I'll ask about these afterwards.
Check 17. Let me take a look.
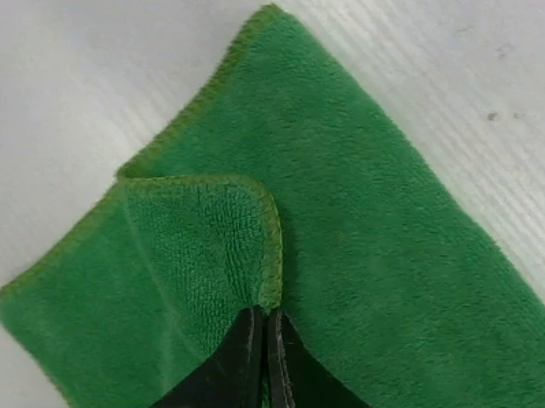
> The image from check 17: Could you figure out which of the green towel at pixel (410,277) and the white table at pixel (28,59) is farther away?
The white table.
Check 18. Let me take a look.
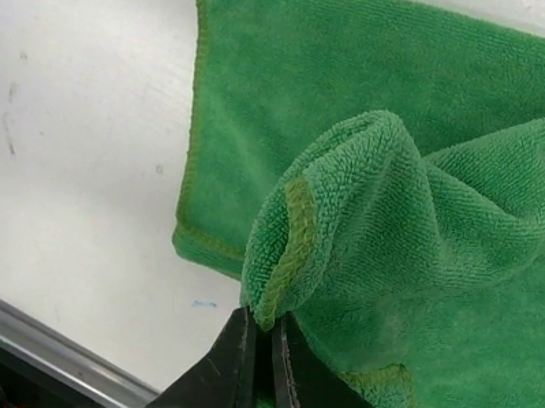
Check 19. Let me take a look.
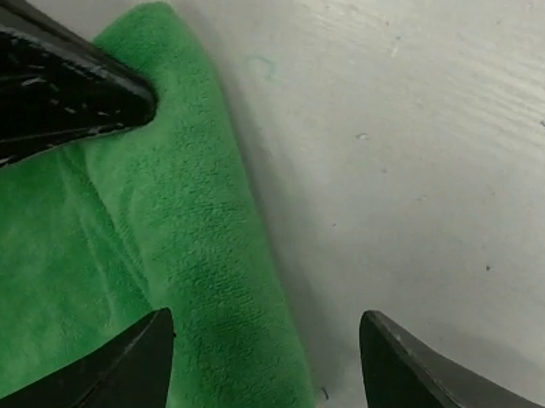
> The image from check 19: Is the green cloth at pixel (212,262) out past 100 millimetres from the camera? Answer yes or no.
Yes.
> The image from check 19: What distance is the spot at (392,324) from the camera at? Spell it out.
One hundred thirty millimetres.
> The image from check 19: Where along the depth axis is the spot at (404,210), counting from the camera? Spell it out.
One hundred eighty-seven millimetres.
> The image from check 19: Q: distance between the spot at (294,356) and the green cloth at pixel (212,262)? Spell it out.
Forty-one millimetres.
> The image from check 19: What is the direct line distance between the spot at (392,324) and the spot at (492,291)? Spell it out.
Sixty-six millimetres.
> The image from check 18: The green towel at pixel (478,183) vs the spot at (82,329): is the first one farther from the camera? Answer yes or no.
No.
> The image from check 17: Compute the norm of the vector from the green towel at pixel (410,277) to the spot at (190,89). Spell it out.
Ninety-one millimetres.
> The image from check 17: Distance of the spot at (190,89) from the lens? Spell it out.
One hundred seventy-five millimetres.
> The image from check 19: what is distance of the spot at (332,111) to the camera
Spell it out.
One hundred ninety-three millimetres.
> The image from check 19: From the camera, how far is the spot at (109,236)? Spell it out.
One hundred ninety-seven millimetres.
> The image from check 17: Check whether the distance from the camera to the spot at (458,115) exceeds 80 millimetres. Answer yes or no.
Yes.
